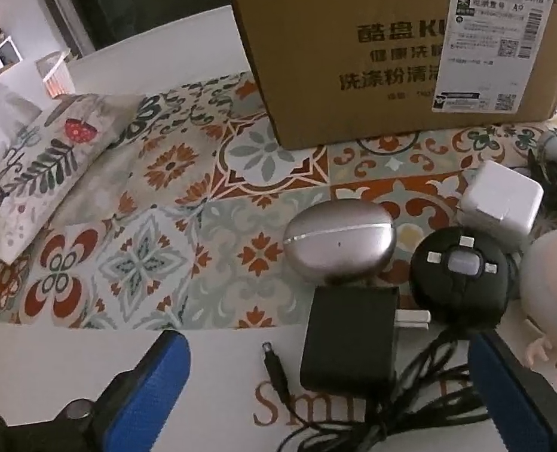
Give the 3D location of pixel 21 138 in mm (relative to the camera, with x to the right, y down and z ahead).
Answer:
(-272, -91, 308)

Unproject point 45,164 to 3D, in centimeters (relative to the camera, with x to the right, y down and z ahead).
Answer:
(-23.3, -6.1, 30.8)

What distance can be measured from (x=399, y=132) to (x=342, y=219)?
0.104 m

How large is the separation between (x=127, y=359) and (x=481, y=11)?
314 millimetres

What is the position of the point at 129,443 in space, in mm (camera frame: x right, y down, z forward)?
(-37, 51, 71)

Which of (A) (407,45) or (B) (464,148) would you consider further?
(B) (464,148)

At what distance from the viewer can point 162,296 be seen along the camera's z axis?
0.777ft

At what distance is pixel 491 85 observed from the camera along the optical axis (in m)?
0.217

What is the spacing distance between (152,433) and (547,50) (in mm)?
303

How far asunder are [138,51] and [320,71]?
0.485 meters

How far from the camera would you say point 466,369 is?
0.157 meters

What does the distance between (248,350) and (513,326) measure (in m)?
0.147

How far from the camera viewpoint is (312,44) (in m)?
0.202

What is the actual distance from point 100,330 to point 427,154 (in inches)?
10.57

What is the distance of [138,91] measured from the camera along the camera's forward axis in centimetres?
44.6

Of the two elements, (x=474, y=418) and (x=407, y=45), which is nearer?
(x=474, y=418)

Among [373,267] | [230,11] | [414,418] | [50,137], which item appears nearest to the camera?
[414,418]

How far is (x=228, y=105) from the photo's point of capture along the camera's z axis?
0.355 metres

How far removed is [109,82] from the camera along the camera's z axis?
508 millimetres

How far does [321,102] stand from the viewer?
23.9 cm

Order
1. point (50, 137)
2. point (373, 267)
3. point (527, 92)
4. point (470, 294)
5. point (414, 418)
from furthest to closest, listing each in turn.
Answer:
point (50, 137), point (527, 92), point (373, 267), point (470, 294), point (414, 418)

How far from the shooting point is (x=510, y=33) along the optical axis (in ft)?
0.594

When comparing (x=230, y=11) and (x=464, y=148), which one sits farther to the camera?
(x=230, y=11)
